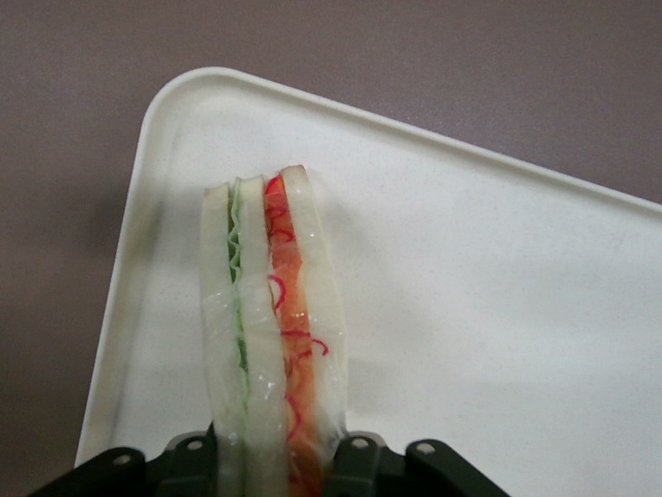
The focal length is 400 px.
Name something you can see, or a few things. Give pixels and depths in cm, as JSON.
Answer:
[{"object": "sandwich", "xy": [274, 322], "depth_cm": 13.4}]

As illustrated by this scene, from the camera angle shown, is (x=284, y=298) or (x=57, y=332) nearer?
(x=284, y=298)

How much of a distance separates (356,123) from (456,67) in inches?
2.06

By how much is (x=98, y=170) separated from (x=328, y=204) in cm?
11.0

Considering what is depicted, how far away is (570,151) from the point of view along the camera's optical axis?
0.19 meters

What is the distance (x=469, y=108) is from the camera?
186 mm

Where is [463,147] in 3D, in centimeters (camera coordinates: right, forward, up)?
(6.0, 18.4, 4.9)

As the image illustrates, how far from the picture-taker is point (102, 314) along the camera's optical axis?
0.661ft

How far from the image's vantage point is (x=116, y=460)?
0.343ft

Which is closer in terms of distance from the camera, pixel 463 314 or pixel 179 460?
pixel 179 460

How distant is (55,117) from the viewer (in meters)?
0.18

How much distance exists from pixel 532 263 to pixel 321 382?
0.422 ft

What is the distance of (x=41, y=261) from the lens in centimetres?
19.6

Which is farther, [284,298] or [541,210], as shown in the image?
[541,210]

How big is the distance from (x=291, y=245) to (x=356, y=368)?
8.5cm

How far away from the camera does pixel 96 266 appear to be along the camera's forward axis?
0.20 m

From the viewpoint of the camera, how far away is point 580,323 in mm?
203

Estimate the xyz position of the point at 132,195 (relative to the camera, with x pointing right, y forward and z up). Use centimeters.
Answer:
(-9.3, 18.5, 2.7)
